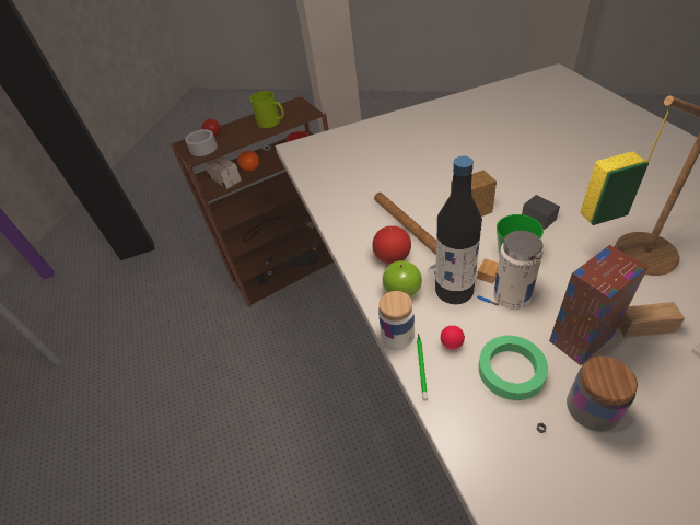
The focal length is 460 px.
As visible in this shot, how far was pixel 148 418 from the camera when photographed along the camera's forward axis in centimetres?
181.6

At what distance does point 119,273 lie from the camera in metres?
2.408

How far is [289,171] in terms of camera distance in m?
1.266

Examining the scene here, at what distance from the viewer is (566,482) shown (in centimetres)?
64.0

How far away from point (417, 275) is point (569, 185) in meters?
0.506

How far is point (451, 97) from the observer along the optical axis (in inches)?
57.17

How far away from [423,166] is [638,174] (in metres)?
0.561

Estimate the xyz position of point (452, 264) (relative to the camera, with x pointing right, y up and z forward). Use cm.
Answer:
(18.2, -0.2, 80.5)

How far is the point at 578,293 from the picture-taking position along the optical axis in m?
0.682

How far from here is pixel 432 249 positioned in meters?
0.971

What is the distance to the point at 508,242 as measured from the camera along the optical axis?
2.559ft

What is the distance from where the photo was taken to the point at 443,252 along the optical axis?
79.9 cm

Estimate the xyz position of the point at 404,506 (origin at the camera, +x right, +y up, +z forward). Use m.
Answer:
(0.177, -0.786, 1.475)

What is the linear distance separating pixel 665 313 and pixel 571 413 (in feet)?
0.832

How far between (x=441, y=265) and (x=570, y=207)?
1.382 feet

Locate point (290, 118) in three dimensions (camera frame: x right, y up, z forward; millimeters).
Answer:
(-223, 549, 1766)
